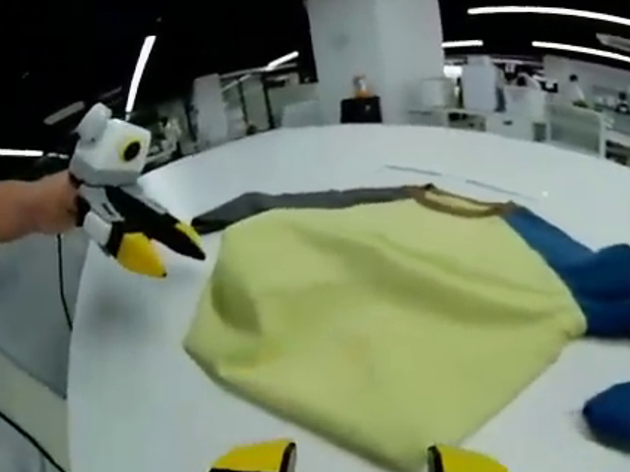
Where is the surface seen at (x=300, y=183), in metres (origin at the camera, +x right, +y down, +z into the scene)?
(-0.027, -0.092, 0.554)

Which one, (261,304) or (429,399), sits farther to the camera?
(261,304)

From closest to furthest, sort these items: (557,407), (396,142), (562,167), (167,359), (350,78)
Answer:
1. (557,407)
2. (167,359)
3. (562,167)
4. (396,142)
5. (350,78)

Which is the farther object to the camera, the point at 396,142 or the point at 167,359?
the point at 396,142

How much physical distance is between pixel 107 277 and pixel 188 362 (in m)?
0.281

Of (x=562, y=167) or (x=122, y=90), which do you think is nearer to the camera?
(x=562, y=167)

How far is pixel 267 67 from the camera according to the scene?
16.869 feet

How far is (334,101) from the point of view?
3328 mm

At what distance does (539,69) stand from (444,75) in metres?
2.589

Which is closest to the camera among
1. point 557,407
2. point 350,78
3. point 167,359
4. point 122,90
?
point 557,407

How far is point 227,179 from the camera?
0.737m

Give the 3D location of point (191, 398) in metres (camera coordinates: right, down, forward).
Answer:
(-0.081, 0.097, 0.169)

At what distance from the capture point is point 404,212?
1.098 feet

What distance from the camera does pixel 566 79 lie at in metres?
3.644

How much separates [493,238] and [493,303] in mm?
106

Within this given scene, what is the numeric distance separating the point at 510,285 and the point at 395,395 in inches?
4.76

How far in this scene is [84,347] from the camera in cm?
24.5

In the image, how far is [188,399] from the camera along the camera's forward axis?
16.8 centimetres

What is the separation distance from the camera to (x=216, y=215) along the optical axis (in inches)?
17.79

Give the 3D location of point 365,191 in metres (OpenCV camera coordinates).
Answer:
(0.070, -0.064, 0.441)

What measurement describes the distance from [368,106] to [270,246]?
2.824 m

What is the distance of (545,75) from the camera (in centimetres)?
388.0

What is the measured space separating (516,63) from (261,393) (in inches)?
224.38
